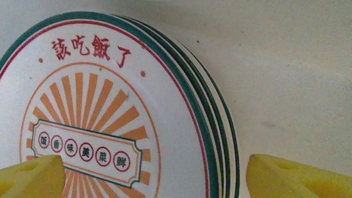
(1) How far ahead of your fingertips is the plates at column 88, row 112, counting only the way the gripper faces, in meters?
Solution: 0.054 m
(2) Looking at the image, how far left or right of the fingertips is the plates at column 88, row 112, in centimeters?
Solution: 4.0 cm to the left
